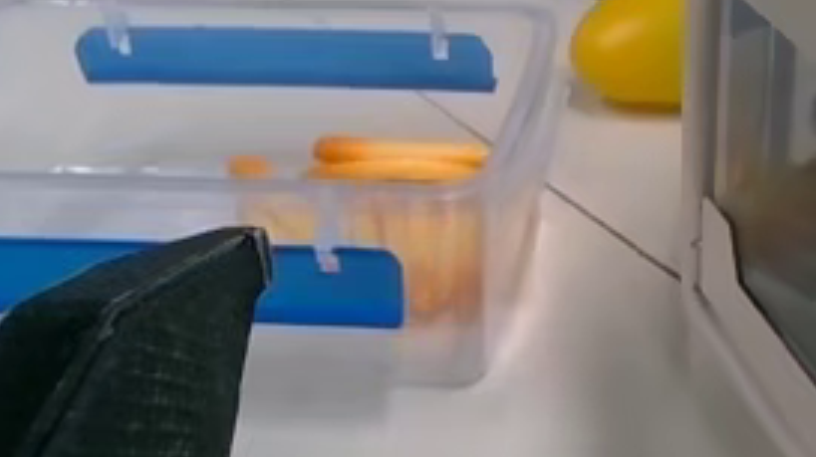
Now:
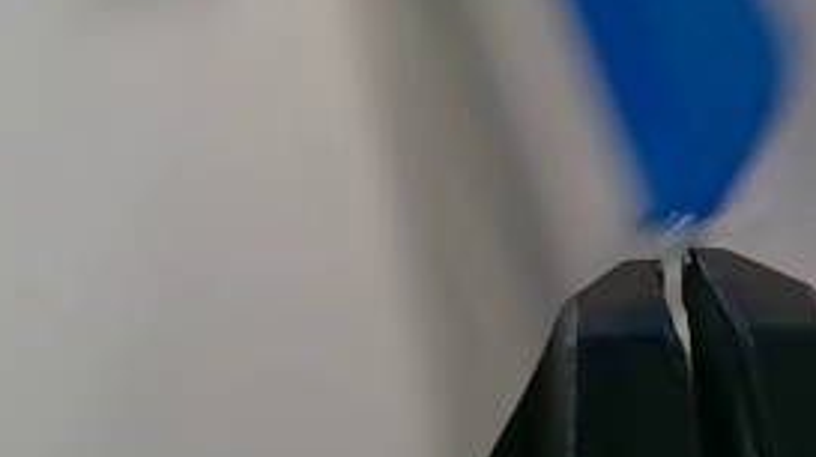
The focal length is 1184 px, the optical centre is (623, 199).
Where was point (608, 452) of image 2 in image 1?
on the gripper
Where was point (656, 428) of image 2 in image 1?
on the gripper
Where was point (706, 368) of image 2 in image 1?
on the gripper
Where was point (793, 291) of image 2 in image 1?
on the gripper
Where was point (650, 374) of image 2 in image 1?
on the gripper
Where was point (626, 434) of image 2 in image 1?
on the gripper
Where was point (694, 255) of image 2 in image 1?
on the gripper
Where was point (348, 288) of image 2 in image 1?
out of view
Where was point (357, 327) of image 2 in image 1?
out of view
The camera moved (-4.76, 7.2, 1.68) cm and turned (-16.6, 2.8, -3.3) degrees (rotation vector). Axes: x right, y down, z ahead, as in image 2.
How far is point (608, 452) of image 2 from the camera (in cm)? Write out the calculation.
Match in image 1: it moves with the camera, so can't triangulate
Depth ≈ 6.6 cm
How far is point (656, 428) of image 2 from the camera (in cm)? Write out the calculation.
Match in image 1: it moves with the camera, so can't triangulate
Depth ≈ 6.8 cm
